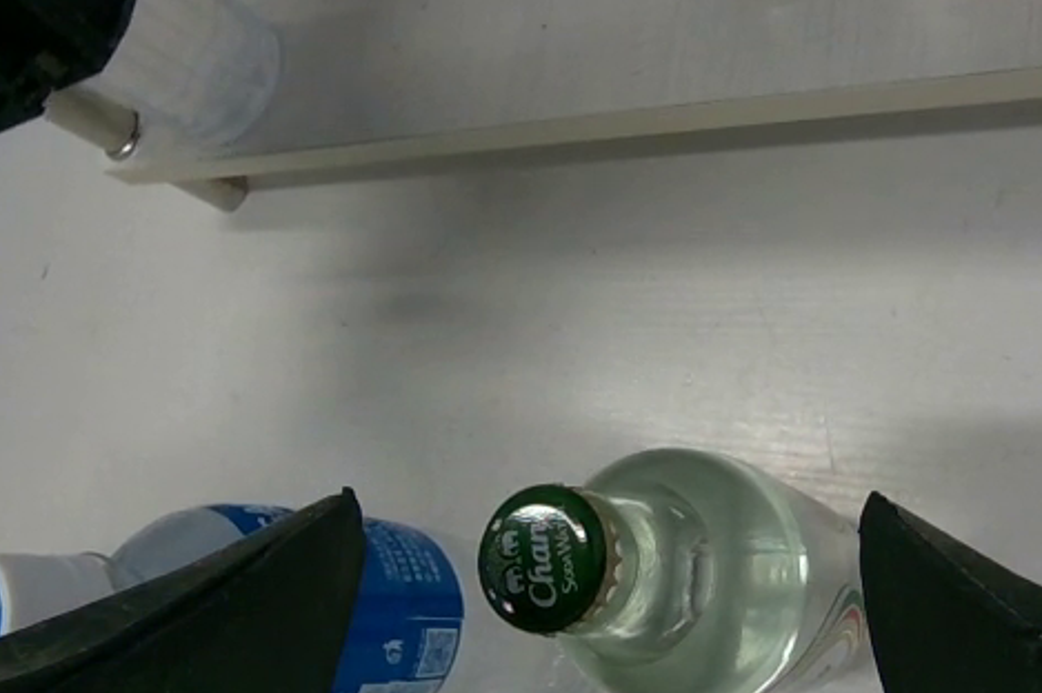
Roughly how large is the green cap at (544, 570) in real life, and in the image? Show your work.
True size ≈ 2.6 cm
Opposite edges: (544, 485), (544, 631)
Size in pixels = 631 − 485 = 146 px
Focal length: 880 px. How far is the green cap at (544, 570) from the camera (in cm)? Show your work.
Distance = focal length × true size / size in pixels = 880 × 2.6 / 146 = 15.7 cm
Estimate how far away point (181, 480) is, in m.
0.458
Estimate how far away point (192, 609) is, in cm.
9.5
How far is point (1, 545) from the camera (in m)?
0.516
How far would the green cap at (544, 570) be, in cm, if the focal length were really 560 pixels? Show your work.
Distance = focal length × true size / size in pixels = 560 × 2.6 / 146 = 10.0 cm
